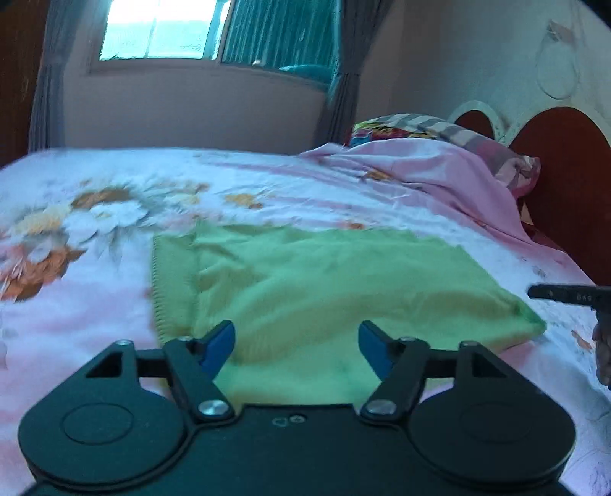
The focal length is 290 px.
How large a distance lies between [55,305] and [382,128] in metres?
1.091

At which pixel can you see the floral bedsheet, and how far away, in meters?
(95, 237), 0.278 meters

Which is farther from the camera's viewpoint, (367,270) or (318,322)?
(367,270)

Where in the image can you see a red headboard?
(564, 183)

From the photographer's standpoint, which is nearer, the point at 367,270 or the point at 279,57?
the point at 367,270

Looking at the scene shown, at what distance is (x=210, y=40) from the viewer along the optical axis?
4.420 ft

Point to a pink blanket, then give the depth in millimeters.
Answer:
(438, 179), 709 millimeters

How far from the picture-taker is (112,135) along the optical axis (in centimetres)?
127.6

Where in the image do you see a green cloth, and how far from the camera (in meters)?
(325, 282), 0.283 meters

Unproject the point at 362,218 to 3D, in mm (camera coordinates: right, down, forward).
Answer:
(117, -74, 503)

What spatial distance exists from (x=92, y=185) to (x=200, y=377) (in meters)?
0.567

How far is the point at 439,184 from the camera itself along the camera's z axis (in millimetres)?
710

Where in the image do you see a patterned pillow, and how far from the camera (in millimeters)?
[431, 131], 870 millimeters

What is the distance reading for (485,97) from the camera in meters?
1.041

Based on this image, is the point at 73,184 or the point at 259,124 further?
the point at 259,124

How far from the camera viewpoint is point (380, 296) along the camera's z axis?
10.80 inches

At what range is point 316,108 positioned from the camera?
5.402ft

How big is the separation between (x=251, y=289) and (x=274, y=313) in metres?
0.036

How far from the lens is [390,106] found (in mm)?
1767

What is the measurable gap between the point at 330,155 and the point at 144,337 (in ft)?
3.182

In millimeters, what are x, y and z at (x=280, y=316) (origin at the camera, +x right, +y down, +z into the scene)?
(-14, 46, 225)

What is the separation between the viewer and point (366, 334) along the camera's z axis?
13.5cm
